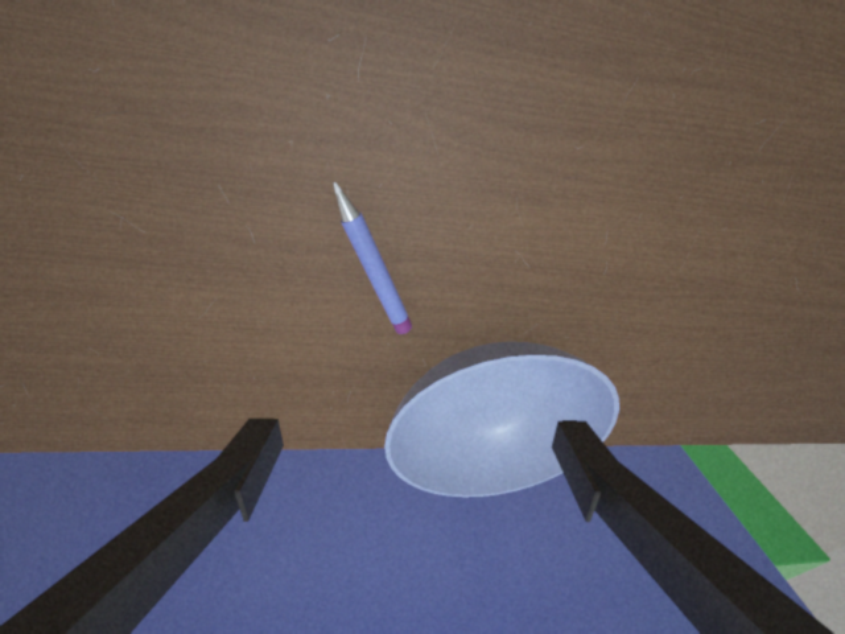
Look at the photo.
Question: Going 6 cm along the direction the fingers point: short of the bowl at pixel (494, 418) still?
Answer: yes

Question: I wonder which is closer to the gripper fingertips, the spot at (13, 192) or the marker at pixel (372, 262).
Answer: marker at pixel (372, 262)

Question: For the fingers to point straight at the spot at (78, 62), how much horizontal and vertical travel is needed in centimetres? Round it.
Answer: left 13 and up 12

Question: Work out how the tool tip must move in its own frame to touch the spot at (386, 103). (in centimetres) Round it.
Answer: left 1, up 10 and forward 8

Question: Would the spot at (78, 62) remain out ahead of the end effector after it moves 3 cm forward?
Answer: yes

Question: Tell me which way, left or right, the TCP should go for the bowl at pixel (494, 418).
Answer: right

